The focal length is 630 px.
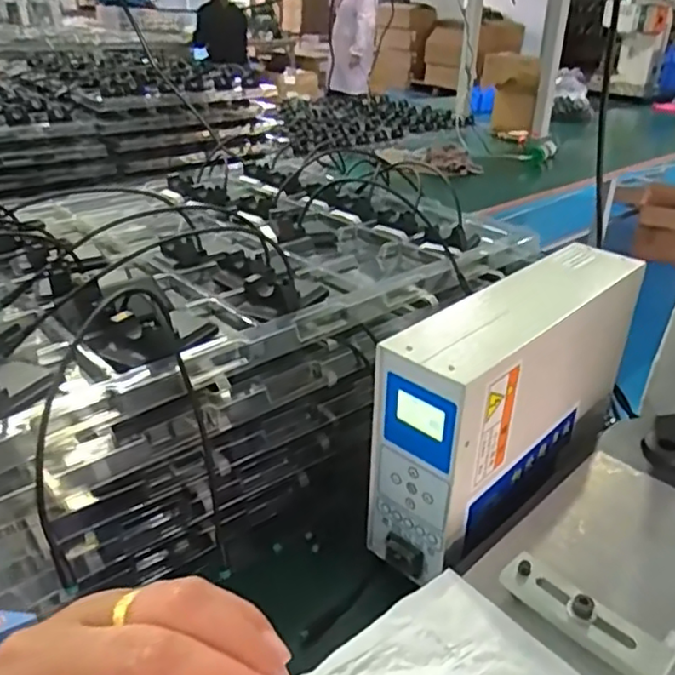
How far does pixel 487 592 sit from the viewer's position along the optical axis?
428mm

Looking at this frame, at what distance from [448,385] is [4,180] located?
1.119 m

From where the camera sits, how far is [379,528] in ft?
1.766

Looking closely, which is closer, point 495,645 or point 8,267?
point 495,645

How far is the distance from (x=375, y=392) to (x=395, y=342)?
4.4cm

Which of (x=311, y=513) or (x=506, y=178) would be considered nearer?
(x=311, y=513)

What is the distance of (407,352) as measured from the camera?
0.456m

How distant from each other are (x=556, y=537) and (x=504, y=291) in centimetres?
20.6

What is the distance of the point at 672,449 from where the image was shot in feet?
1.810

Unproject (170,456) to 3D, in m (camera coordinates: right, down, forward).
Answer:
(-0.120, 0.086, 0.468)

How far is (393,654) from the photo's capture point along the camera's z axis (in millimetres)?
384

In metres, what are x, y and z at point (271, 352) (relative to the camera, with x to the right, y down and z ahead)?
(-0.051, 0.012, 0.509)

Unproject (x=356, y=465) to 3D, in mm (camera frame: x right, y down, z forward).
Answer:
(19, 128, 633)

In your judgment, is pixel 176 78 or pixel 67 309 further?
pixel 176 78

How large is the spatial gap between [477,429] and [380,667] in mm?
167

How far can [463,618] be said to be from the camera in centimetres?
40.4

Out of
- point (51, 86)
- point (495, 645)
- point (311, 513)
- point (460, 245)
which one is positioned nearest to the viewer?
point (495, 645)

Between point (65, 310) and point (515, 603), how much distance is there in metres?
0.392

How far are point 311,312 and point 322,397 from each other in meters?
0.078

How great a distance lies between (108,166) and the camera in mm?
1316

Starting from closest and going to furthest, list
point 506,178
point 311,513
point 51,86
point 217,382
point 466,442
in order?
point 466,442 < point 217,382 < point 311,513 < point 51,86 < point 506,178

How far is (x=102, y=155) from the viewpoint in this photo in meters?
1.310

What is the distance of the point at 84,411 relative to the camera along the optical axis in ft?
1.435
